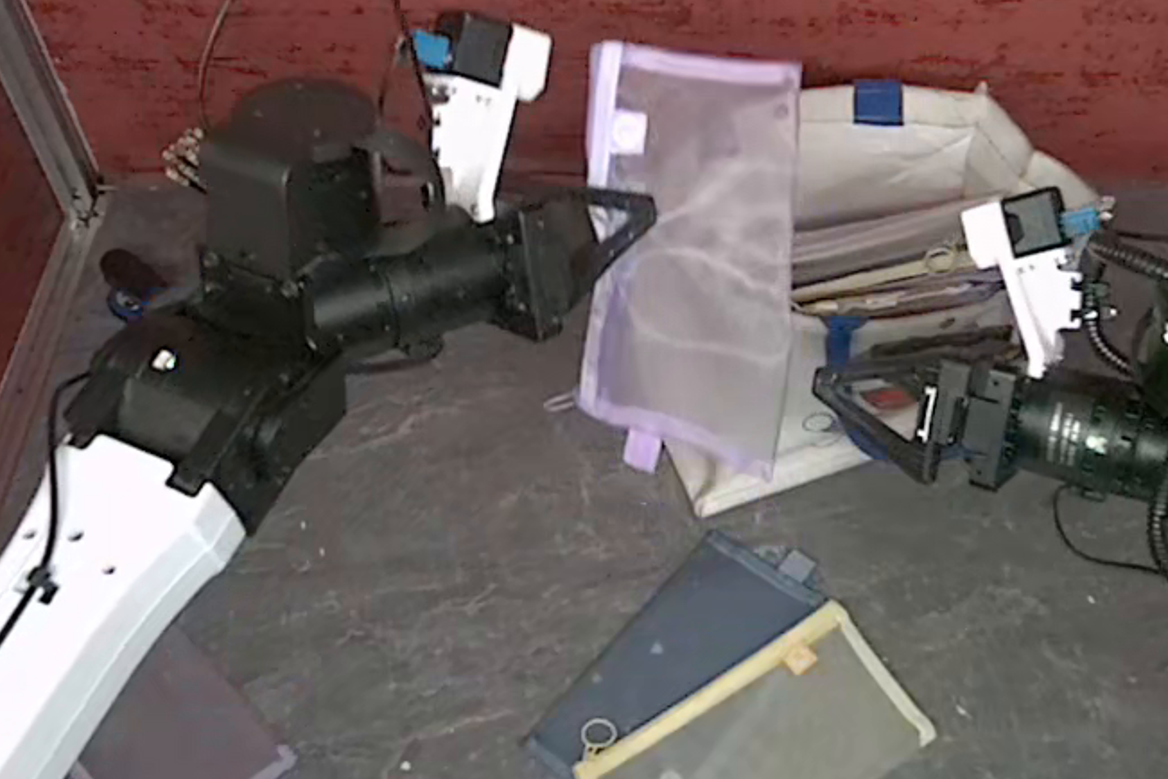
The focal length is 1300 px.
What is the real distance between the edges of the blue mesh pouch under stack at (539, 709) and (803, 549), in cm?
22.7
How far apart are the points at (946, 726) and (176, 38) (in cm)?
84.9
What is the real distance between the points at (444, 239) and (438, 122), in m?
0.053
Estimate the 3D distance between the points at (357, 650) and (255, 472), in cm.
49.2
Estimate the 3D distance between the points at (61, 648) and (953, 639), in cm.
67.2
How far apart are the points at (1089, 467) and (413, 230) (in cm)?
34.0
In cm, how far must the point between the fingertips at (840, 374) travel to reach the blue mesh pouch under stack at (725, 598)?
31.4
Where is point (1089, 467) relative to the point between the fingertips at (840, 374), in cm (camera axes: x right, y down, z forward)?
10.8, 4.1, -8.1
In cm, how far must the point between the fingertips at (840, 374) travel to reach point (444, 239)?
23.9
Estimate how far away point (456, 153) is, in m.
0.587
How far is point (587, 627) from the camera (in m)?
0.949
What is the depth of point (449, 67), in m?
0.581
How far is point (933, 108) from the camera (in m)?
0.989
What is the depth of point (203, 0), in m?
1.109
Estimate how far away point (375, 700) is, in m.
0.918
